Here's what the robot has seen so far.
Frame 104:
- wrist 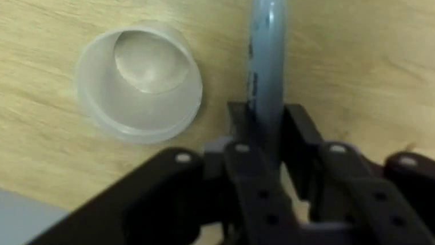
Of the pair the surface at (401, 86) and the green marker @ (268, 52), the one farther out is the surface at (401, 86).
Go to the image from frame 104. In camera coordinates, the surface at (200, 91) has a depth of 43 cm.
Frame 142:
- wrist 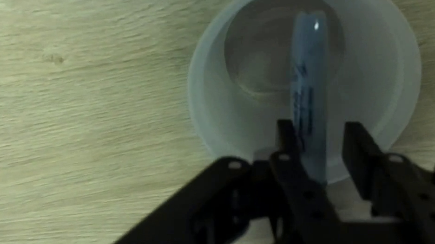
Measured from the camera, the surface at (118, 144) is 29 cm away.
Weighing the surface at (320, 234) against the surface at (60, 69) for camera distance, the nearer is the surface at (320, 234).
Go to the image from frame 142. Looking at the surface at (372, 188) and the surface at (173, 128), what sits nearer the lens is the surface at (372, 188).
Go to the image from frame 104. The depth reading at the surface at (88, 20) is 43 cm.
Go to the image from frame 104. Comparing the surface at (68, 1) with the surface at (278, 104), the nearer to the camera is the surface at (278, 104).
